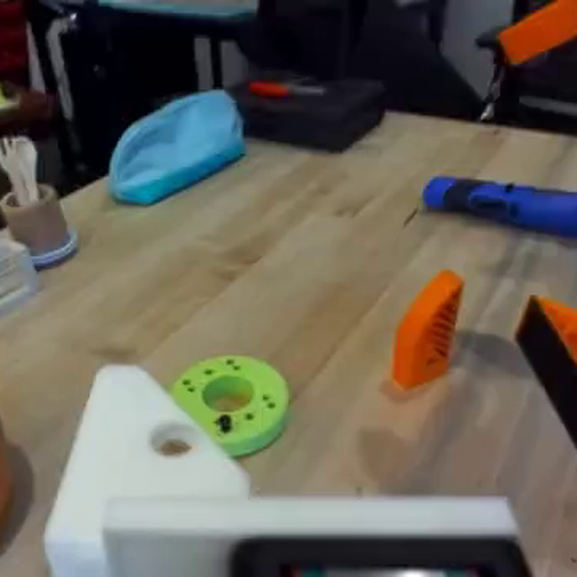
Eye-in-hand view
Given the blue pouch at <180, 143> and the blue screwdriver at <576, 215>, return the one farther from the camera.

The blue pouch

